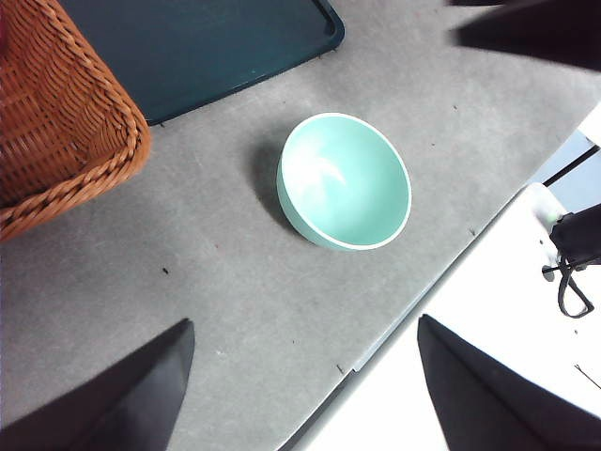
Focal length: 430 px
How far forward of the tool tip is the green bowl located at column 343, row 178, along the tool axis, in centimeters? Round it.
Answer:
30 cm forward.
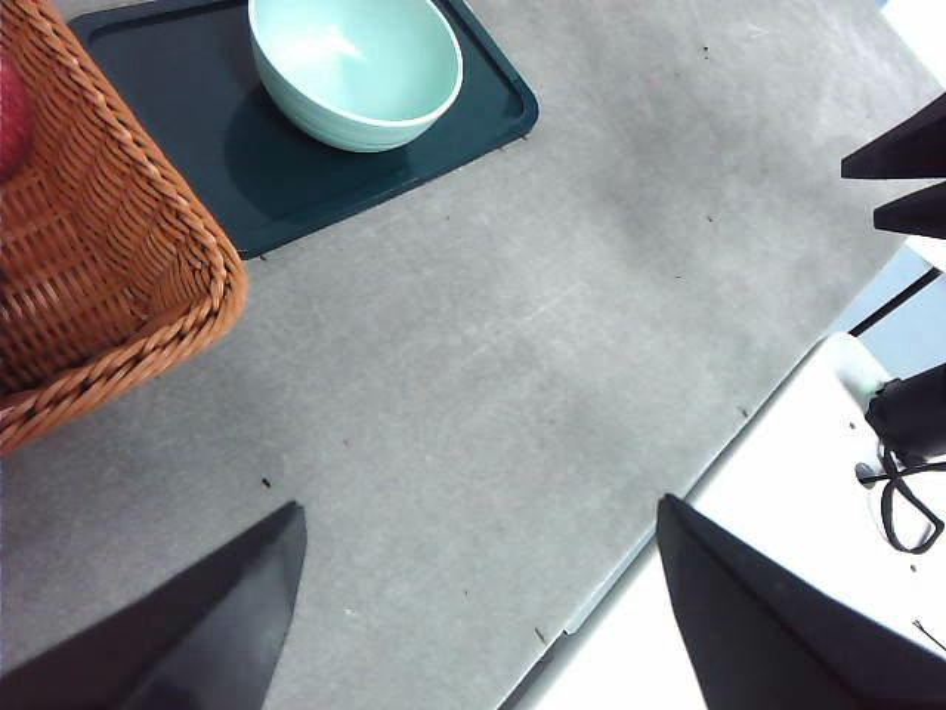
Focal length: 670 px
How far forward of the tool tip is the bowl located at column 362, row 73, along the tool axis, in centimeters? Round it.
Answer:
36 cm forward.
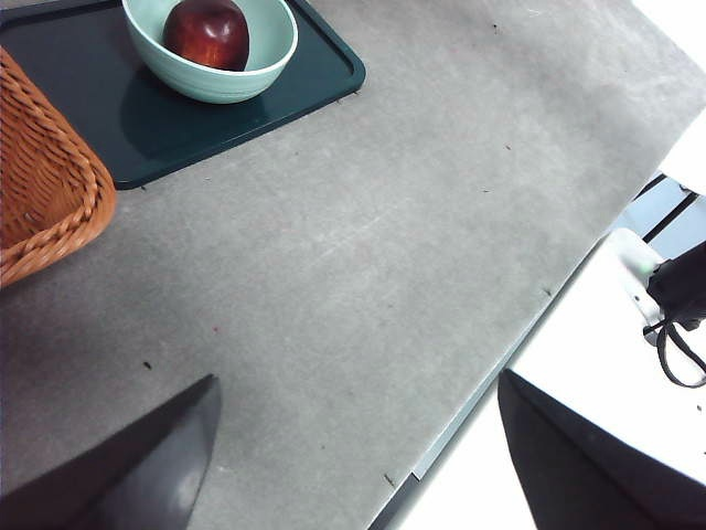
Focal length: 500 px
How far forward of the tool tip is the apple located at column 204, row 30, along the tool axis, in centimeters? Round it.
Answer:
27 cm forward.
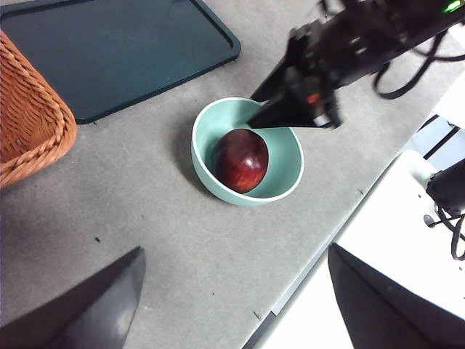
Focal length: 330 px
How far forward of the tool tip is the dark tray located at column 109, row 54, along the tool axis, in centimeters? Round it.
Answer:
30 cm forward.
